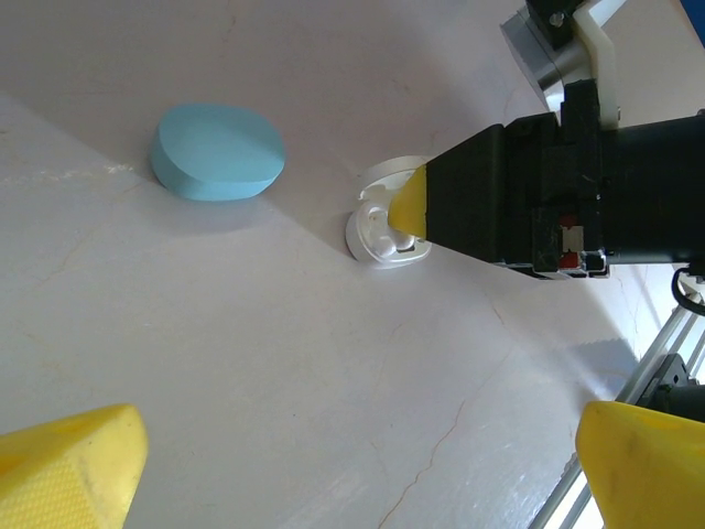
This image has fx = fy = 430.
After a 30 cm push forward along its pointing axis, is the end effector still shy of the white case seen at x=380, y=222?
nope
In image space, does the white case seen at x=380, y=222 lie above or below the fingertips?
above
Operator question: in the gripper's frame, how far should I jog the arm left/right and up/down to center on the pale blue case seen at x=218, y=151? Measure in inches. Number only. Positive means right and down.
-2.4, -1.4
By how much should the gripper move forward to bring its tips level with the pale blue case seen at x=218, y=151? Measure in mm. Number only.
121
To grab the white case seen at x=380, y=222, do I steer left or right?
right
